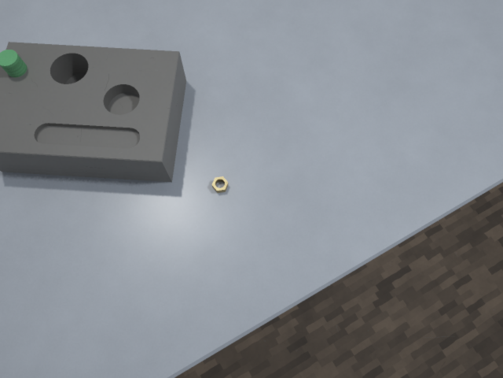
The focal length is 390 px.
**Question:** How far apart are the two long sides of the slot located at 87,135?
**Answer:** ~1.5 cm

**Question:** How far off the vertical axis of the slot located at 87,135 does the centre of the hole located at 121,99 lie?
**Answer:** ~3.2 cm

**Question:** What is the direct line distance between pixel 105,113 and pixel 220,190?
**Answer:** ~8.9 cm

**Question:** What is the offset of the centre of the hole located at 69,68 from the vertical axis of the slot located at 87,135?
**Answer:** ~5.5 cm

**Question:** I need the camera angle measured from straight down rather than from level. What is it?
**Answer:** ~21°

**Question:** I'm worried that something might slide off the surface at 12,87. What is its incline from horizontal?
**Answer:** ~0°

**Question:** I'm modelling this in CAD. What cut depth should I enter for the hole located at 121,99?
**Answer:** ~0.9 cm

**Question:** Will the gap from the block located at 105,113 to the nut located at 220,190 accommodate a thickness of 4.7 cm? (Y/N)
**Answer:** N

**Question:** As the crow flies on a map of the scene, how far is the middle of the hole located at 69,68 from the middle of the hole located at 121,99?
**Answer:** ~4.5 cm

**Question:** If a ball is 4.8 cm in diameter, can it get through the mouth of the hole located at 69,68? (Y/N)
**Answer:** N

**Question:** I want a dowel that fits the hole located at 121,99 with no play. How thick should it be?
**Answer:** ~2.3 cm

